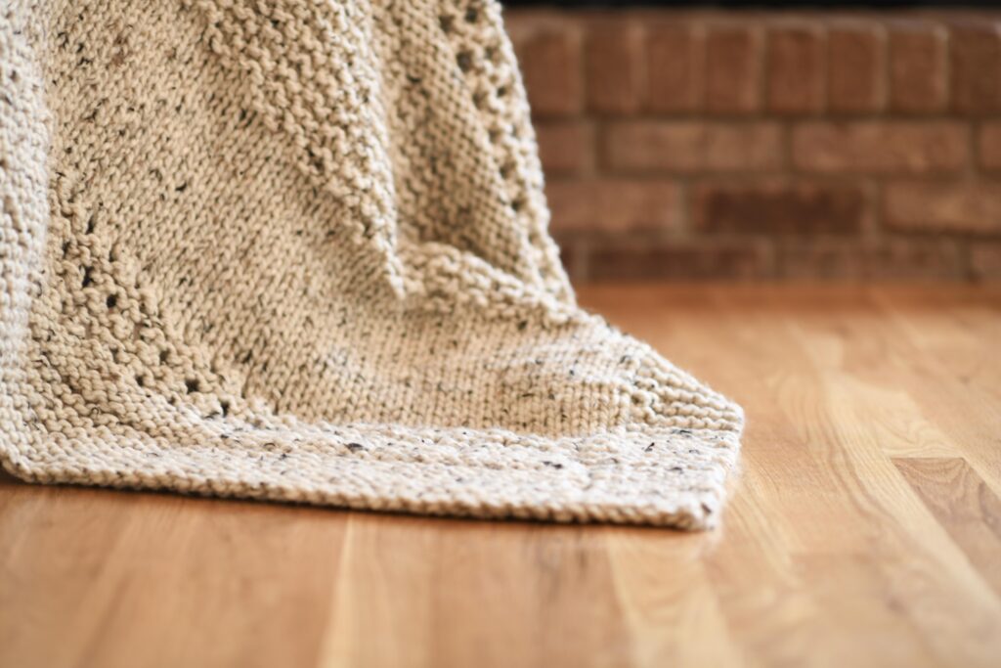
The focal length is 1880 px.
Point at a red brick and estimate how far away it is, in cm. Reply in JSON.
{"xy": [870, 260], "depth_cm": 204.3}
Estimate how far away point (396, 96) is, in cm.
160.6
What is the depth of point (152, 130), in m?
1.516
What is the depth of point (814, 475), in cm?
146.9
